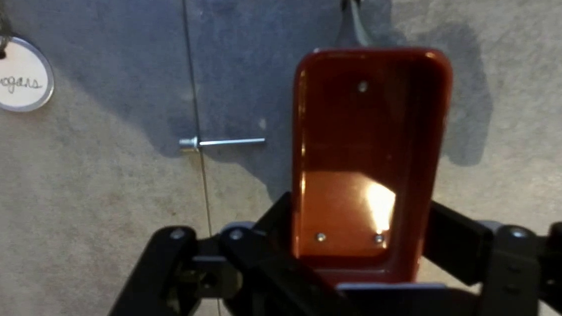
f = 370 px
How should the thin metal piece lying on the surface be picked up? Gently, by its thicker end
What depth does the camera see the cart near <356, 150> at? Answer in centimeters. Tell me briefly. In camera coordinates, the cart near <356, 150> has a depth of 14.2cm.
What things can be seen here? Red tray-like object, metal pin, round tag, black gripper
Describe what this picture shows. A glossy red tray-like object with small bolts in its floor sits by black gripper fingers above a grey surface, where a thin metal pin and a round tag with handwriting lie.
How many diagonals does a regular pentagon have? A regular pentagon has five diagonals.
